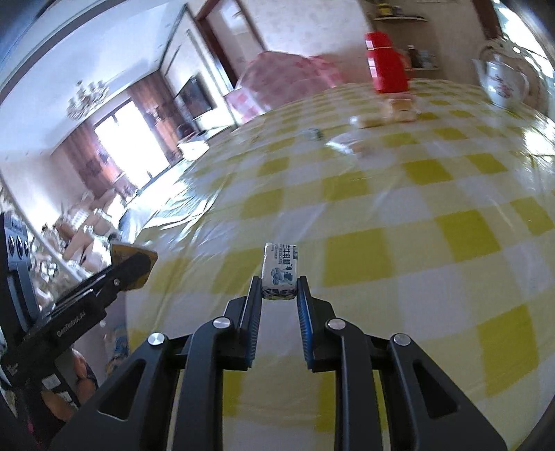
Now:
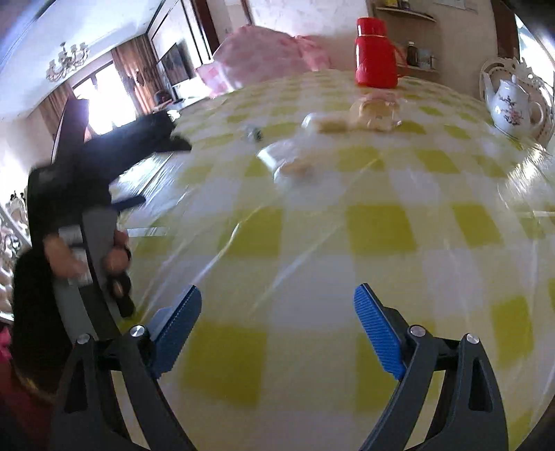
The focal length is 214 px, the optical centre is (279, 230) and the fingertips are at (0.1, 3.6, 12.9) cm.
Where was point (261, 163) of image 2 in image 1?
[332, 149]
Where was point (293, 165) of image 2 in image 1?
[357, 146]
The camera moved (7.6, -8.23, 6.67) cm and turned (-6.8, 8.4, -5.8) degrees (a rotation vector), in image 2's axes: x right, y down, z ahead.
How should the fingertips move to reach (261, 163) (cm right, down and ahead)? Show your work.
Match in image 1: (332, 149)
Lens distortion: too large to triangulate
Depth by eye ≈ 26.6 cm
Right of the camera ≈ -2.2 cm
Down from the camera ≈ -8.7 cm
Offset = (right, down, depth) - fingertips = (-2.2, -8.7, 26.6) - (0.1, 3.6, 12.9) = (-2.3, -12.3, 13.7) cm
Is that point where the fingertips would close? no
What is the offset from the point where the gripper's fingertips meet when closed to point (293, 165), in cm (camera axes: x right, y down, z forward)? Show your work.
Match in image 1: (357, 146)
Lens distortion: too large to triangulate
Depth by eye ≈ 22.7 cm
Right of the camera ≈ 1.6 cm
Down from the camera ≈ -7.1 cm
Offset = (right, down, depth) - fingertips = (1.6, -7.1, 22.7) - (0.1, 3.6, 12.9) = (1.5, -10.7, 9.8) cm
Is that point where the fingertips would close? no
